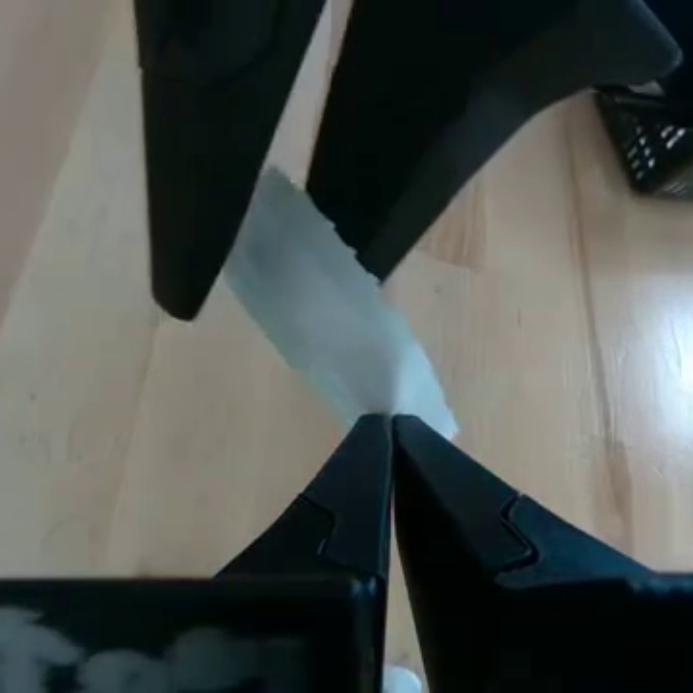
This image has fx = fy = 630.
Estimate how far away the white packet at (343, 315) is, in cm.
11.5
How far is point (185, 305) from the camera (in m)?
0.096
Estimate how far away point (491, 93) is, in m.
0.100
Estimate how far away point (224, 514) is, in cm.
19.6
